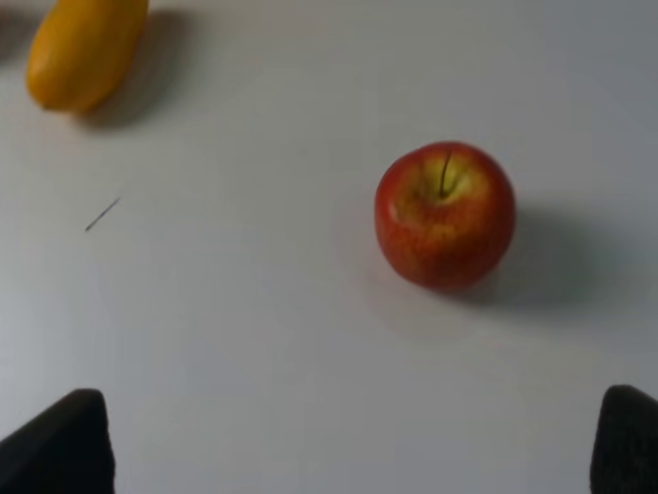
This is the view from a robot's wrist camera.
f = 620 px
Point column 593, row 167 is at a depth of 40.4cm.
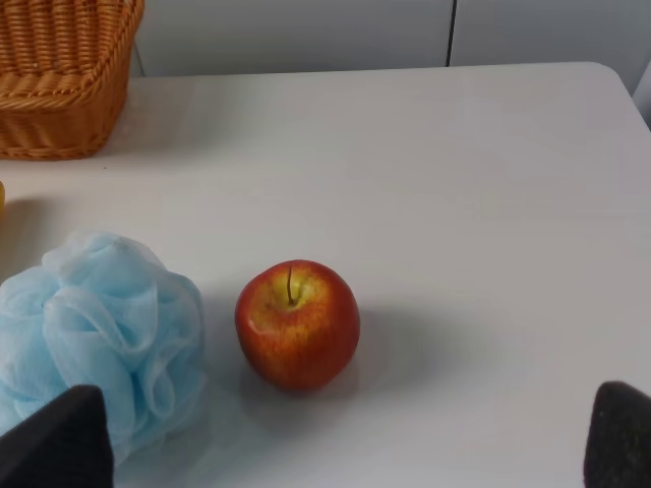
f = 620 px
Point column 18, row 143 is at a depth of 54.9cm.
